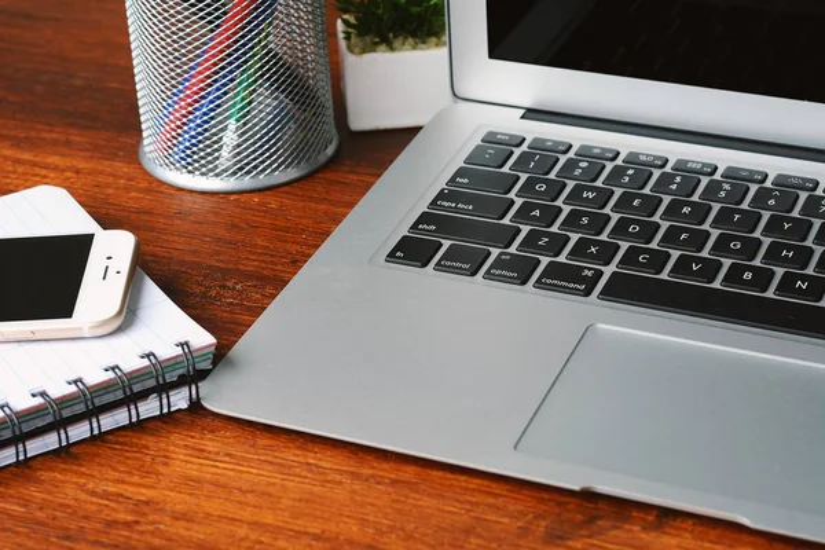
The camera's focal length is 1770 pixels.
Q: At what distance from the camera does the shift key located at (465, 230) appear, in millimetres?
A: 671 mm.
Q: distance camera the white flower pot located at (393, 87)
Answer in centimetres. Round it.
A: 77 cm.
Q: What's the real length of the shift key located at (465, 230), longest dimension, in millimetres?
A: 39 mm.
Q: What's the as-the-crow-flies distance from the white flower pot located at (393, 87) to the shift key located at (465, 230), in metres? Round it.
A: 0.12 m.
